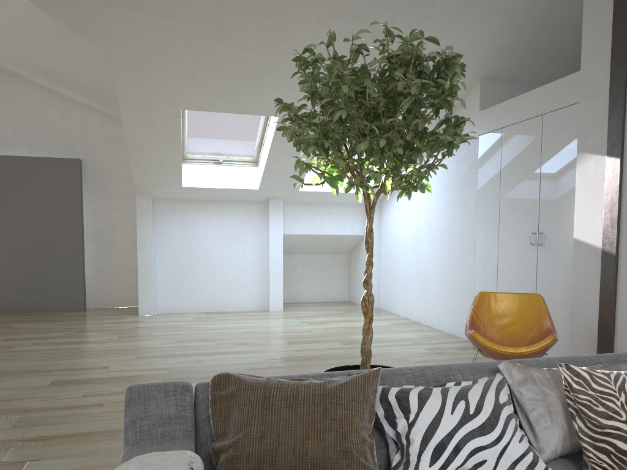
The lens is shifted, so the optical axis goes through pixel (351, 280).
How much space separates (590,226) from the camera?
405 centimetres

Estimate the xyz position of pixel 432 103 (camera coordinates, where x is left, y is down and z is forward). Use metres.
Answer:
(-0.31, -0.68, 2.10)

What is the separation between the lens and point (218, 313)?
798cm

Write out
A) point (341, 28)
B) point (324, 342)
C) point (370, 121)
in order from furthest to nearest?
point (324, 342)
point (341, 28)
point (370, 121)

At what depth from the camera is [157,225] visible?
7808 mm

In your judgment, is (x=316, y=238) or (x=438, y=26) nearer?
(x=438, y=26)

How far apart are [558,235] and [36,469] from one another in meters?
4.06

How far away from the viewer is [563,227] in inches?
179

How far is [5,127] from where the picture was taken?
25.9 ft

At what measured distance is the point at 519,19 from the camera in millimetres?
4992

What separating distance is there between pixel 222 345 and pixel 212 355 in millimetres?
494

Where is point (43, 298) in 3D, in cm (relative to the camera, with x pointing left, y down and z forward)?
(449, 28, 793)

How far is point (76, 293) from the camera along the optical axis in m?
8.05

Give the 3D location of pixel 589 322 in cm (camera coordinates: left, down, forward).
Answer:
(-179, 32, 407)

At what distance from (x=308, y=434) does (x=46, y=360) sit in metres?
4.30

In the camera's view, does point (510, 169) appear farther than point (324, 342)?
No

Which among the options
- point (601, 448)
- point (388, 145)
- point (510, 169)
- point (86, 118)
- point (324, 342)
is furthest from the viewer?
point (86, 118)

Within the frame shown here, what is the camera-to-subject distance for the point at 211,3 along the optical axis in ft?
14.6

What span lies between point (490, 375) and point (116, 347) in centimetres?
458

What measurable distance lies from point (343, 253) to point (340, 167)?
7411 mm

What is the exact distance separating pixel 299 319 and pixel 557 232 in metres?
3.88

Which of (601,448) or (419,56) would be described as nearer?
(601,448)

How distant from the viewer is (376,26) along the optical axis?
490 centimetres
